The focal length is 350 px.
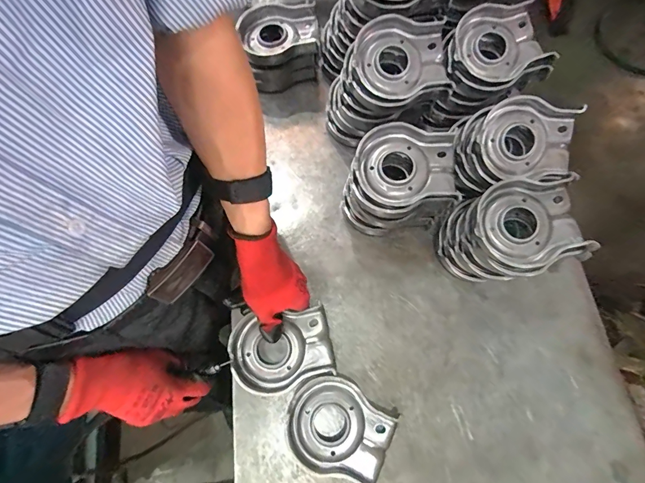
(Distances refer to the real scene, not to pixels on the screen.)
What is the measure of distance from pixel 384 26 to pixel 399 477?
1.844 feet

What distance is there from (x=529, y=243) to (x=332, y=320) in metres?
0.257

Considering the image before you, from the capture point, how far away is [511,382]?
0.449 meters

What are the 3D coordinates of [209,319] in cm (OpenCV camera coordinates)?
(-14.4, 9.9, 44.5)

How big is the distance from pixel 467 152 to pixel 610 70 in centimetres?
179.9

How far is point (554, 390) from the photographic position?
1.463ft

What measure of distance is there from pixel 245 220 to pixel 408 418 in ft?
1.028

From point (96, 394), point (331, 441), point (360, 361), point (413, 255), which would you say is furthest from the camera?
point (413, 255)

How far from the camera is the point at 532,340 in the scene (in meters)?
0.466

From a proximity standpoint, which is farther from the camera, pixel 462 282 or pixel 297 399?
pixel 462 282

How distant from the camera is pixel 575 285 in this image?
49.2cm

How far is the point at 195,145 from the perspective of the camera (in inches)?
12.83

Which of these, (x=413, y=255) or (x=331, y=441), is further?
(x=413, y=255)

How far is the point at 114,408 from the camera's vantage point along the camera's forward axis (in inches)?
14.77

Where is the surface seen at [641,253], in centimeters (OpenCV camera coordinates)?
(117.2, 4.3, 127.8)

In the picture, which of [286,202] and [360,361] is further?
[286,202]

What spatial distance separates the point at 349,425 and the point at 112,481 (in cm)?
101.2

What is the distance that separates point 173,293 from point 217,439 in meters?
0.948

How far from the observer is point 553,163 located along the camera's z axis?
1.465 ft

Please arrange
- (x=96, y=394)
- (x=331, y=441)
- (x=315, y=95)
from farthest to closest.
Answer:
(x=315, y=95)
(x=331, y=441)
(x=96, y=394)

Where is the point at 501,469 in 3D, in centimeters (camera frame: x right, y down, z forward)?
(21.4, 27.3, 41.7)

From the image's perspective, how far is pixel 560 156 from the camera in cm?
44.9

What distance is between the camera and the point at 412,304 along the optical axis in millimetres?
478
